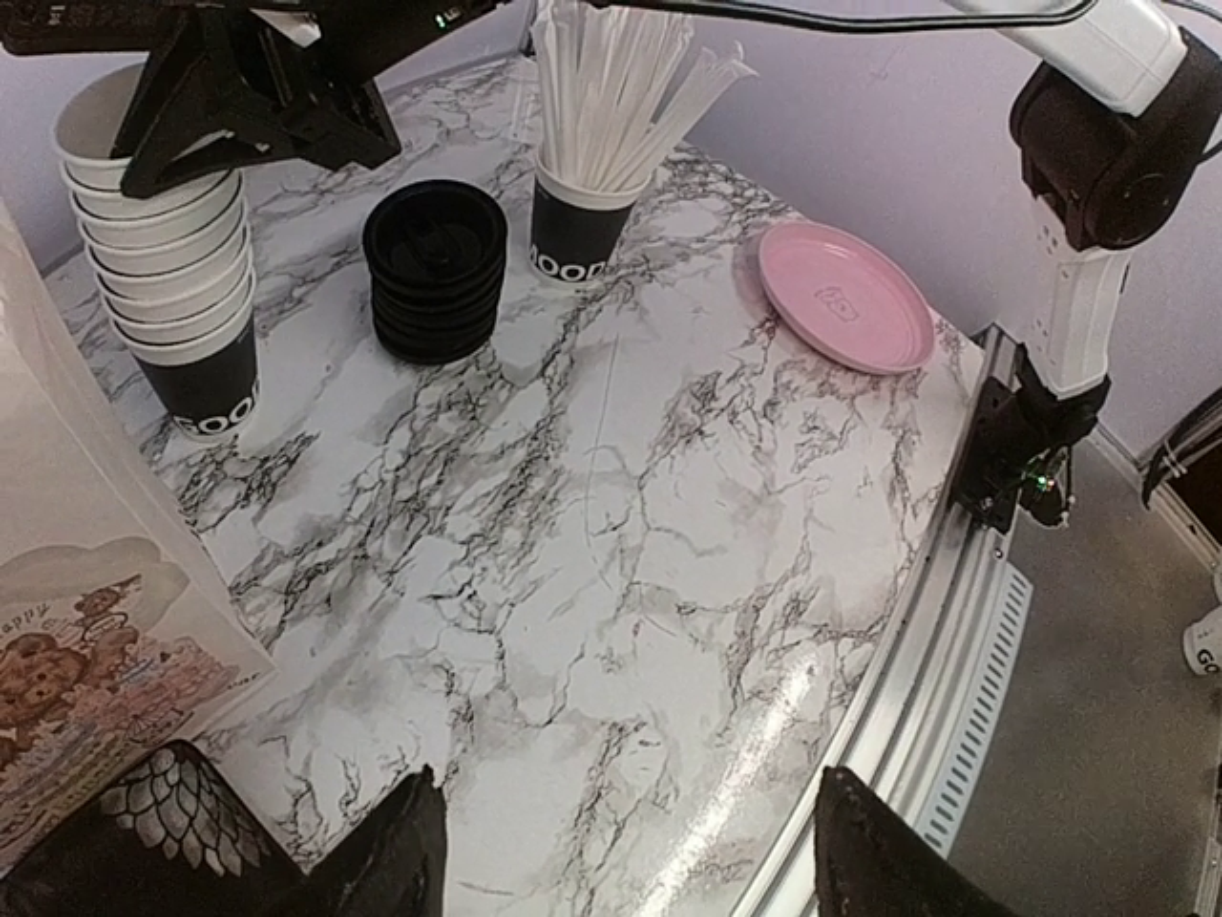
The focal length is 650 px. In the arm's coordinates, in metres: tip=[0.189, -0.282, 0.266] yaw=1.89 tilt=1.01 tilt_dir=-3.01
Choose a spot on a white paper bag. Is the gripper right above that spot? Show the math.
White paper bag: at (77, 575)
Spot straight below the gripper: (495, 821)
Error right in the picture ≈ -0.152 m
Error up in the picture ≈ 0.049 m
Picture right, in the arm's axes = (cos(yaw), sin(yaw)) = (cos(1.89), sin(1.89)) = (-0.314, 0.949)
Picture up, in the arm's axes = (-sin(yaw), cos(yaw)) = (-0.949, -0.314)
Move = error right × picture right + error up × picture up = -0.152 × (-0.314, 0.949) + 0.049 × (-0.949, -0.314) = (0.001, -0.160) m
Target = tip + move = (0.189, -0.282) + (0.001, -0.160) = (0.190, -0.442) m
Length of the move = √(0.001² + (-0.160)²) = 0.160 m
Lined up (within 0.02 m)? 0.160 ≥ 0.02, so no
